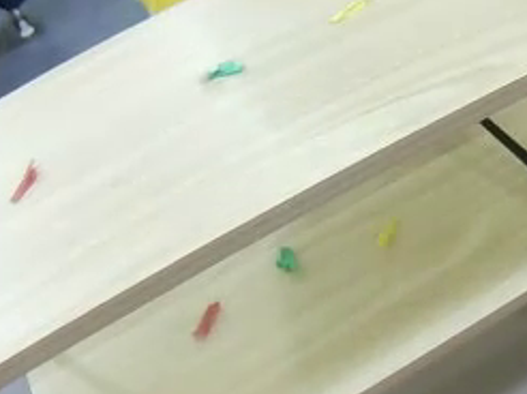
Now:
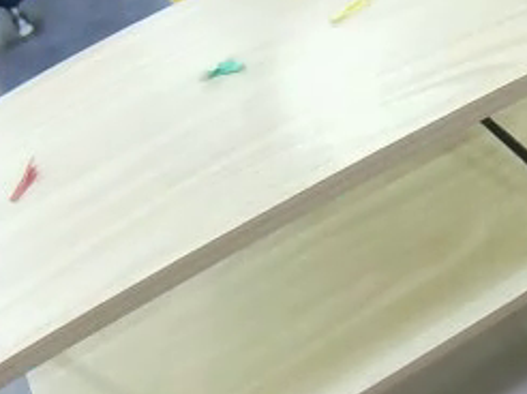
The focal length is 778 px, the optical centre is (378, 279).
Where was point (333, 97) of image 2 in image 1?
[332, 98]
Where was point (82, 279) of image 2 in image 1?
[83, 279]
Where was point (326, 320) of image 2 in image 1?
[326, 320]
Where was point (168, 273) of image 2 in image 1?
[168, 273]
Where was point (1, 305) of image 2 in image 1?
[2, 305]
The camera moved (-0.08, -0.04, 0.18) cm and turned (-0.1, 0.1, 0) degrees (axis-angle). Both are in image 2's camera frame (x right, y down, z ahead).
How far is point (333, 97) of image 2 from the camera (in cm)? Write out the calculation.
In image 1: (332, 98)
Lens distortion: small
With the camera's turn undone = (332, 98) rotated by (0.1, -0.1, 0) degrees = (331, 97)
Parallax in x = 331 - 333 = -2 px, too small to triangulate
Depth by eye ≈ 37.6 cm
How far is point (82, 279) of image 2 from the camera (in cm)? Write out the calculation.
In image 1: (83, 279)
Lens distortion: too large to triangulate
Depth by eye ≈ 33.4 cm
